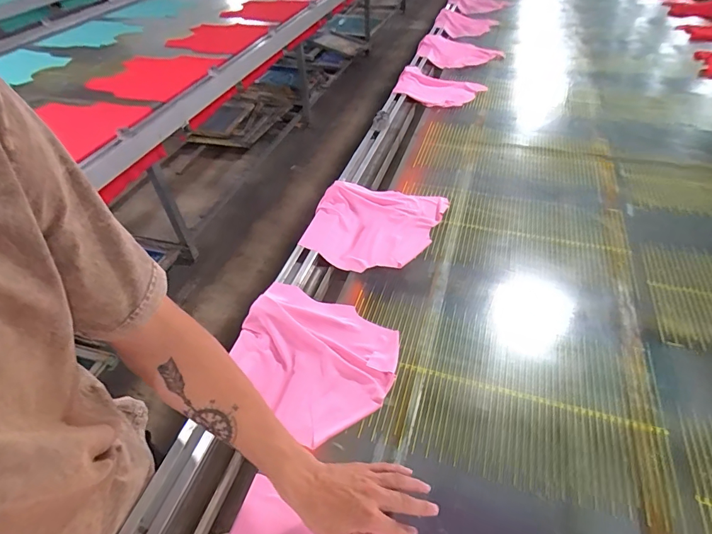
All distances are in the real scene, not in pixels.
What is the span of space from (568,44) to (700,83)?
0.718 metres

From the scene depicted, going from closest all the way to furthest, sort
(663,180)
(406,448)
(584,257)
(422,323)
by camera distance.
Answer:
(406,448), (422,323), (584,257), (663,180)

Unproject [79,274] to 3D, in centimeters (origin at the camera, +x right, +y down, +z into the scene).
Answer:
(-20.7, 0.6, 31.0)

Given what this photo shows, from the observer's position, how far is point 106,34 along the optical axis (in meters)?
2.169

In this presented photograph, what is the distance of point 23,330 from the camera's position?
0.265m

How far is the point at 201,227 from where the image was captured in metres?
2.264

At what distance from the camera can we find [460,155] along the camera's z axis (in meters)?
1.258

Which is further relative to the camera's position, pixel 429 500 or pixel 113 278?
pixel 429 500

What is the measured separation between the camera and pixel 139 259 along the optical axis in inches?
14.52

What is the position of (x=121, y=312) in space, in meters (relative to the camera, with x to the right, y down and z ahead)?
(-0.201, 0.039, 0.354)

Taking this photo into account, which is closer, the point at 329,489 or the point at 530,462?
the point at 329,489

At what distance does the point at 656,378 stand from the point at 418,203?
0.600 metres

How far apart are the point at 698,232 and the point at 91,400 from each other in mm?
1243

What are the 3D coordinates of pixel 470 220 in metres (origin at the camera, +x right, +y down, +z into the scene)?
(0.278, -0.114, 1.007)

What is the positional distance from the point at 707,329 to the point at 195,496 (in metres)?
0.894

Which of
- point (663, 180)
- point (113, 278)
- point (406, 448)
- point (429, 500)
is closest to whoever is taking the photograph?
point (113, 278)

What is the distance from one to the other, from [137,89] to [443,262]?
72.88 inches

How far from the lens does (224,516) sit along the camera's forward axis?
122.5 centimetres

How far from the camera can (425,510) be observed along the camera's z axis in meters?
0.523

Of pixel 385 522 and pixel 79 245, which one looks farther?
pixel 385 522

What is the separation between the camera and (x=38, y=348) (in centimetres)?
28.3

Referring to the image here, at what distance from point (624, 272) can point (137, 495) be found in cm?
95.6

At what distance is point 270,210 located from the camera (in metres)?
2.482
